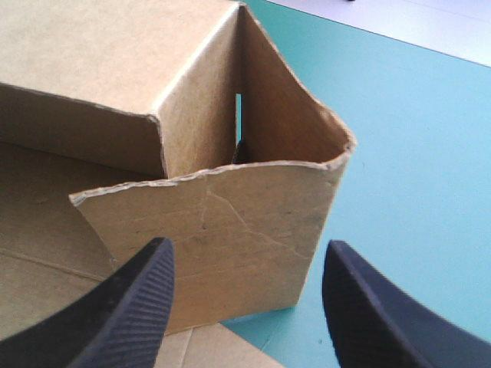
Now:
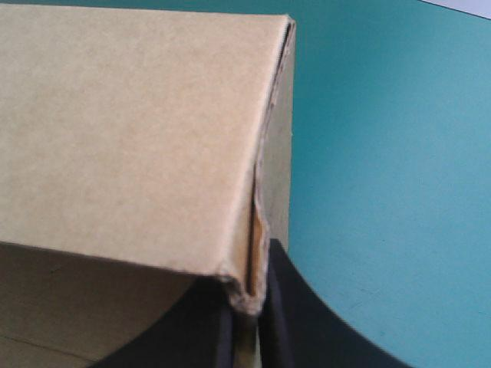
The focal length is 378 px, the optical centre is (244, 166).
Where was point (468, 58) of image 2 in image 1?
[324, 52]
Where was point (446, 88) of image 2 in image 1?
[309, 72]
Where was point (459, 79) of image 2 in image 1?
[318, 66]
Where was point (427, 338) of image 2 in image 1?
hidden
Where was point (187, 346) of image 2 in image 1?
on the gripper
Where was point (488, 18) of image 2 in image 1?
[338, 24]
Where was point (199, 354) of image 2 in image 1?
on the gripper
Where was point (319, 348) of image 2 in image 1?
on the gripper
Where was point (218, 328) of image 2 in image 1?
on the gripper
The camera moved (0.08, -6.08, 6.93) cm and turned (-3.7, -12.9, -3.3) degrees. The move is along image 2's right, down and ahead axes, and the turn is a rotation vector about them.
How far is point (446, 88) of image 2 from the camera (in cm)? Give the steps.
Same point in image 1: (309, 72)
Lens distortion: small
With the camera's turn undone = (309, 72) rotated by (3.7, 12.9, 3.3) degrees = (411, 45)
Parallax in y = 45 - 88 = -43 px
Pixels from centre = 45 - 166 = -121 px
Depth = (focal length * move down - pixels from centre * move ahead) / parallax = (378 * (-6.08) - (-121) * 6.93) / (-43) = (-2298.24 - (-838.53)) / (-43) = -1459.71 / (-43) = 33.9 cm
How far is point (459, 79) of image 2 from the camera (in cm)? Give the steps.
Same point in image 1: (318, 66)
Lens distortion: small
With the camera's turn undone = (318, 66) rotated by (3.7, 12.9, 3.3) degrees = (422, 38)
Parallax in y = 38 - 79 = -41 px
Pixels from centre = 38 - 166 = -128 px
Depth = (focal length * move down - pixels from centre * move ahead) / parallax = (378 * (-6.08) - (-128) * 6.93) / (-41) = (-2298.24 - (-887.04)) / (-41) = -1411.2 / (-41) = 34.4 cm
